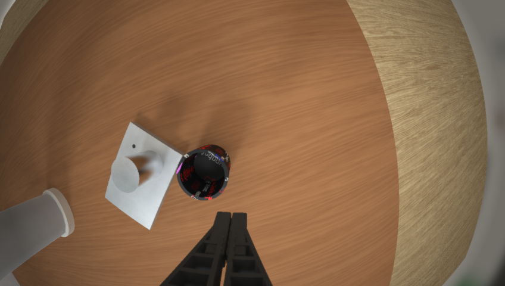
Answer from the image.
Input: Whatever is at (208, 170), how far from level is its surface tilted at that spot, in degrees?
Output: 0 degrees.
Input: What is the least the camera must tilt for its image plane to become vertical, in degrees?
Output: 84 degrees.
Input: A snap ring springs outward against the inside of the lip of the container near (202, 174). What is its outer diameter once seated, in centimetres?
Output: 3.9 centimeters.
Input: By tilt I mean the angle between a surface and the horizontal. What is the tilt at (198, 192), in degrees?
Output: 90 degrees.
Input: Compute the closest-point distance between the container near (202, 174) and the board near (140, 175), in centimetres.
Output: 0.9 centimeters.
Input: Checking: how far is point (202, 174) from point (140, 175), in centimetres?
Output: 7.3 centimeters.
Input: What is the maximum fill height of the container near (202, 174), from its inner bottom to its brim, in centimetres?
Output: 5.0 centimeters.
